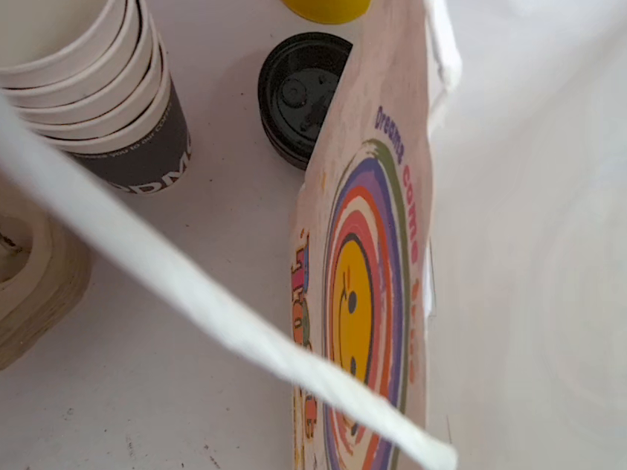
From the camera, how far is the loose black lid seen at (306,93)? Report lengths in cm. 38.2 cm.
From the camera, how far is the spot at (53,346)? Report lengths in cm. 37.0 cm.
From the camera, how far is the spot at (169,461)? Report lengths in cm. 34.8 cm.
From the camera, how far is the spot at (160,462)? Report lengths in cm. 34.8 cm.
